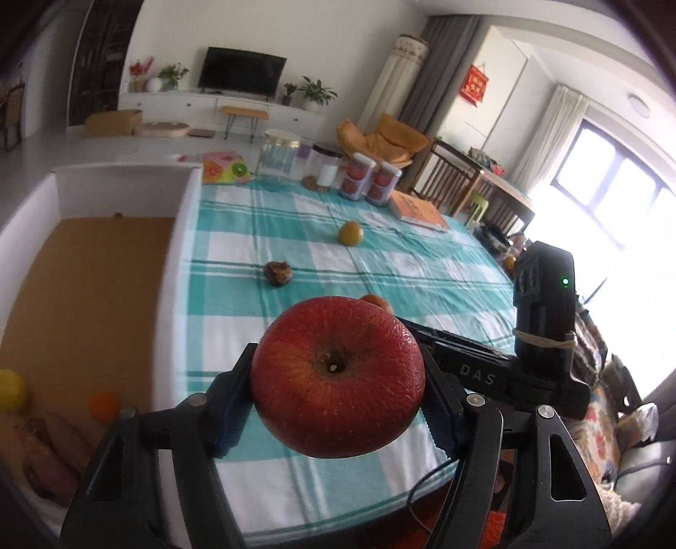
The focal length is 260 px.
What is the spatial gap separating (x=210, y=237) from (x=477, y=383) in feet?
1.35

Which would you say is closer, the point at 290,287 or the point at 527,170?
the point at 290,287

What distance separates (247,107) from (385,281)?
2.63 meters

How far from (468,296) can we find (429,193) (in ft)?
7.24

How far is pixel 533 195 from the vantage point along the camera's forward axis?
97.71 inches

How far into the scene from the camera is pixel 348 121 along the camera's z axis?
6.493ft

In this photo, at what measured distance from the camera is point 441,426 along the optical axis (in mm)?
72

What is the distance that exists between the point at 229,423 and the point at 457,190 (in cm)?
251.1

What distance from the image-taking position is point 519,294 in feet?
0.56

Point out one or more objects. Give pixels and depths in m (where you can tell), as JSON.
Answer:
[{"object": "orange fruit", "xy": [102, 406]}, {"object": "big red apple", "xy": [338, 376], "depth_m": 0.084}, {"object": "white-walled box", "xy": [178, 237], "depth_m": 0.230}, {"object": "fruit-print pack", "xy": [224, 169], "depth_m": 0.507}, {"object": "dark brown wrinkled fruit", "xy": [278, 273], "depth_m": 0.360}, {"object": "yellow fruit", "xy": [12, 389]}]

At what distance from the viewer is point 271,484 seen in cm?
18.4

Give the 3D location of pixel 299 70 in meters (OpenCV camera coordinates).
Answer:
(-0.375, -2.240, 2.120)

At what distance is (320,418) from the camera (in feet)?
0.24

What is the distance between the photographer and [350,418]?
74 millimetres

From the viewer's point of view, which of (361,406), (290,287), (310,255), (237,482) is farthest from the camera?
(310,255)

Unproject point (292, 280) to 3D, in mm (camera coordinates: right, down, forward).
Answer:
(-65, 1, 393)

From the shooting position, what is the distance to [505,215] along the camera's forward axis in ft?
9.30
